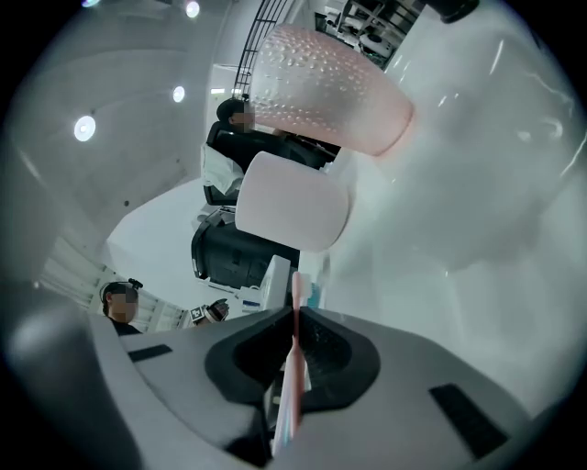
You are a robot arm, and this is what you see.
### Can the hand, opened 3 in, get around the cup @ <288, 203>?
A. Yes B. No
B. No

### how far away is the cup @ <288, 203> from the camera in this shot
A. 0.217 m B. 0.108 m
B. 0.108 m

